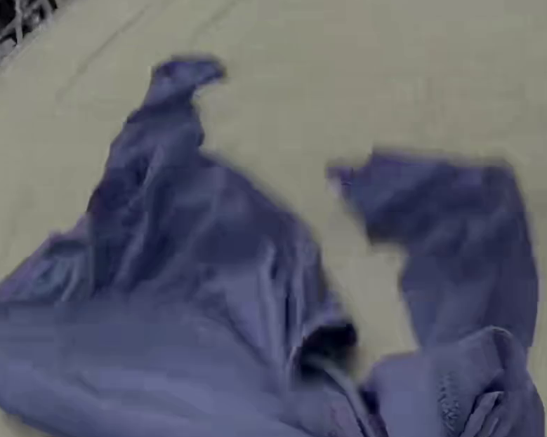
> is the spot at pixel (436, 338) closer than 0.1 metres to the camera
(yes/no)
No
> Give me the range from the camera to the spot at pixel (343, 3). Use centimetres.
It's 51.5 centimetres away.
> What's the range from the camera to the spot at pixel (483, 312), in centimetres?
Roughly 21.2 centimetres.
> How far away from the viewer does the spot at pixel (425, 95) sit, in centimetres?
Around 34.7 centimetres.
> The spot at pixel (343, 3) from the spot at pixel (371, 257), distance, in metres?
Roughly 0.416 metres in a straight line.
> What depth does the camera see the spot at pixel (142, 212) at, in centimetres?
The camera is 35.0 centimetres from the spot at pixel (142, 212).
